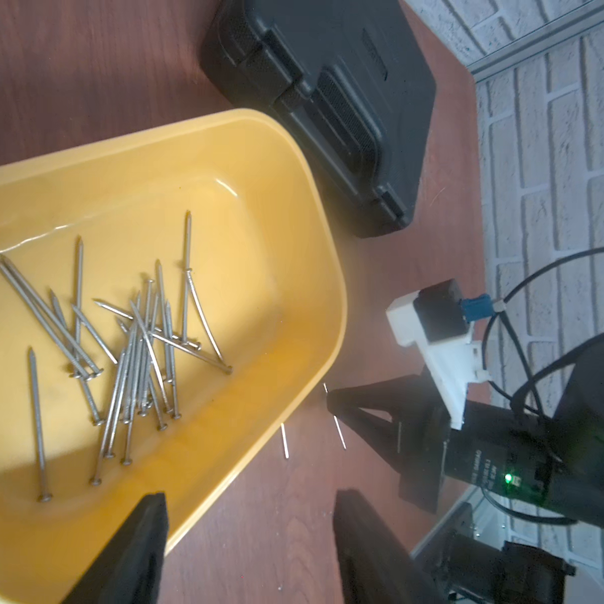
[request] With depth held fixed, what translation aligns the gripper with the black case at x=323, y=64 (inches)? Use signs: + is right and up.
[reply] 2.0, 5.0
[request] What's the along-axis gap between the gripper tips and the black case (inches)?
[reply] 9.1
